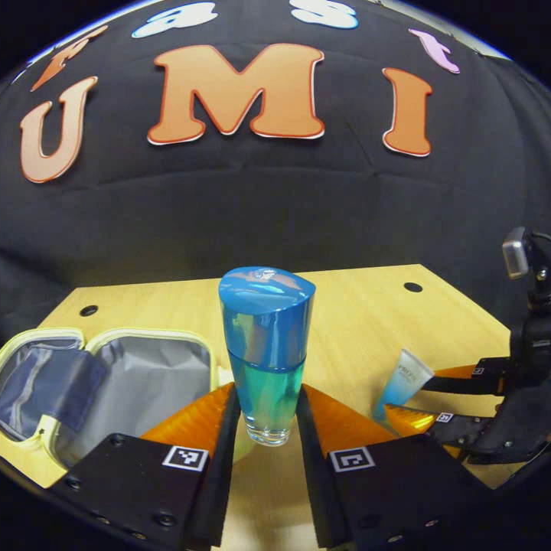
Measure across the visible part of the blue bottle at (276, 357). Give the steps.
Physical size ≈ 3.4 cm
Opposite edges: (228, 350), (304, 361)
Apparent size = √((304 − 228)² + (361 − 350)²) = 77 px
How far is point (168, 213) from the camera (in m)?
0.547
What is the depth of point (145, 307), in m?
0.585
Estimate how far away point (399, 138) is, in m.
0.472
